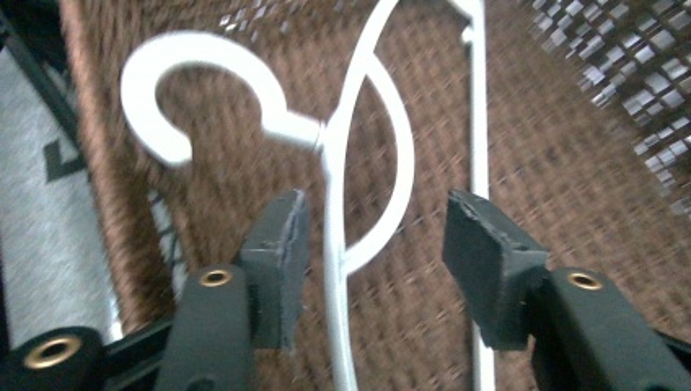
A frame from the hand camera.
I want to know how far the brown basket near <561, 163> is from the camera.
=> Maybe 222 mm.
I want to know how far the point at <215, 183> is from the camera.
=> Maybe 226 mm.
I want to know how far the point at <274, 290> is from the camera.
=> Maybe 72 mm.
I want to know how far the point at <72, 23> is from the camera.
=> Maybe 124 mm.
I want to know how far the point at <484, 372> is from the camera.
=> Maybe 185 mm.
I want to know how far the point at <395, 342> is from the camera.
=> Maybe 195 mm.
